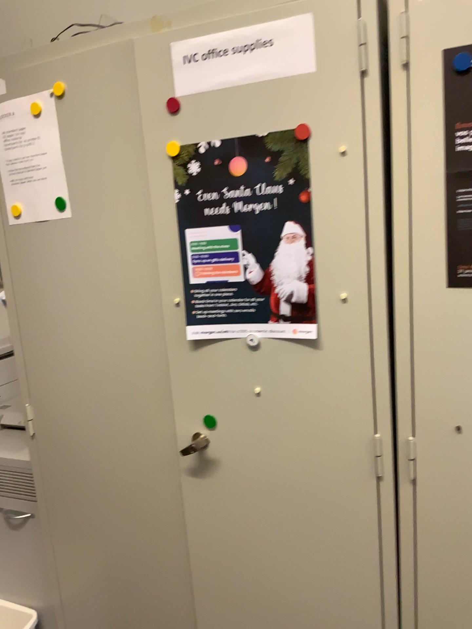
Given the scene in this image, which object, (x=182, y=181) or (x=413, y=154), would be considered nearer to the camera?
(x=413, y=154)

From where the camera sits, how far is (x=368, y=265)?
3.39ft

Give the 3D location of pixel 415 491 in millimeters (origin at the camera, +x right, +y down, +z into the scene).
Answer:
(372, 379, 1084)

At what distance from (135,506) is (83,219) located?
74cm

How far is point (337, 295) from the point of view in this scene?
107cm

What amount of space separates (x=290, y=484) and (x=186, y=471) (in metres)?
0.26

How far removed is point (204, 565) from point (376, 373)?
26.1 inches

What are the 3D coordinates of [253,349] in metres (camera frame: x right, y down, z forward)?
(0.04, 0.09, 1.15)

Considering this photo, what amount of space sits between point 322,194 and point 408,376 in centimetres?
40

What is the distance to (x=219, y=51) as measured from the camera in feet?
3.45

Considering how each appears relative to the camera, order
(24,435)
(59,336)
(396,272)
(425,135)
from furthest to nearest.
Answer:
(24,435)
(59,336)
(396,272)
(425,135)

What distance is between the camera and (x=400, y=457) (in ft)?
3.54

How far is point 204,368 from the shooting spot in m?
1.20

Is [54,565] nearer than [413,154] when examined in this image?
No

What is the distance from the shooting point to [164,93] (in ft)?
3.62

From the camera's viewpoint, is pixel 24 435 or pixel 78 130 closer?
pixel 78 130

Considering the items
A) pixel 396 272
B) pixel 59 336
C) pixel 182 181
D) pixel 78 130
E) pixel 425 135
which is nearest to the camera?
pixel 425 135

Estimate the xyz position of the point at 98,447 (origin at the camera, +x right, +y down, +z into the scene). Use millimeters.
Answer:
(-358, 366, 1377)

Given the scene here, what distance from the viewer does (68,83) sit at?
1.22 meters

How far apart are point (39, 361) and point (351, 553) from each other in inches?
36.1

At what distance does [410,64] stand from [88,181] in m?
0.74

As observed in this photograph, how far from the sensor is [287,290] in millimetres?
1093

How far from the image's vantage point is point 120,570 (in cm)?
142
